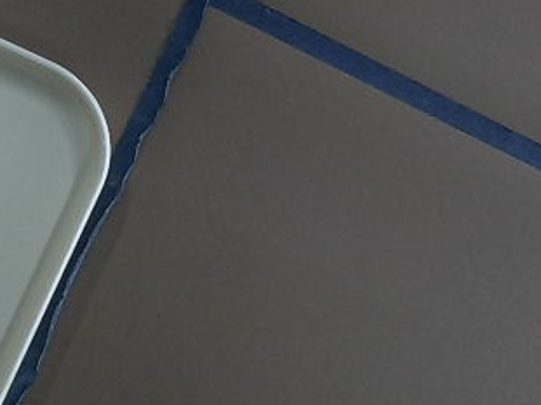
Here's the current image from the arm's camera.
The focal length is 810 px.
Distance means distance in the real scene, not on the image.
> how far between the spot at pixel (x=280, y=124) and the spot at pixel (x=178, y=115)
4.1 cm
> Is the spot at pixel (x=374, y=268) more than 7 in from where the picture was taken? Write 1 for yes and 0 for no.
1
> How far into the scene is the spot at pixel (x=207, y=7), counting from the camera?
32.0 cm
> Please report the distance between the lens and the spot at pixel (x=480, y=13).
33.7 cm
